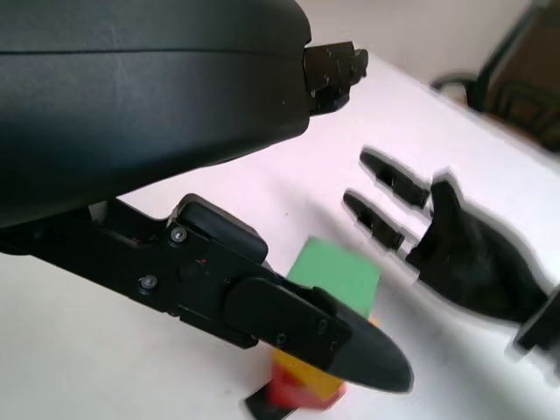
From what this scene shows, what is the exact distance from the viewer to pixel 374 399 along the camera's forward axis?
0.282m

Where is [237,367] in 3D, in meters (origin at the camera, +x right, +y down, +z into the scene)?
(-0.035, 0.133, 0.283)

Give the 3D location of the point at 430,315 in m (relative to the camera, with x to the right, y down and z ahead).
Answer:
(0.151, 0.110, 0.343)

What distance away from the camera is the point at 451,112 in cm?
63.1

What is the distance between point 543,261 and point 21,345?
0.541 metres

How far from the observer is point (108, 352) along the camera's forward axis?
0.902 ft

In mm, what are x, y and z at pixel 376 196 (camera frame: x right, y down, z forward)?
(126, -13, 447)

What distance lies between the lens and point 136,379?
0.872 feet

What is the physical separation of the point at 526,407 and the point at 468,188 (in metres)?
0.281

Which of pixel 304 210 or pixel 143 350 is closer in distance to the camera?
pixel 143 350

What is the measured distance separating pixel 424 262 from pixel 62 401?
0.957 ft

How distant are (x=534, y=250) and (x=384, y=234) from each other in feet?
0.799

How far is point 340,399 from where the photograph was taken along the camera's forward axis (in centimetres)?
27.8

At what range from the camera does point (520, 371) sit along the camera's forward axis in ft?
1.036

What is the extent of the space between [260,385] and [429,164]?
0.392 metres

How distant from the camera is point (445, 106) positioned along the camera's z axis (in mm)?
645

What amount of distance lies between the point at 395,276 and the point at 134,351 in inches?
10.33

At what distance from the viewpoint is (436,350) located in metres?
0.318

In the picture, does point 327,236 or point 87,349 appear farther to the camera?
point 327,236

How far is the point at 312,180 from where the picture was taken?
452 mm

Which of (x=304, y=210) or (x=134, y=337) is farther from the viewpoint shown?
(x=304, y=210)
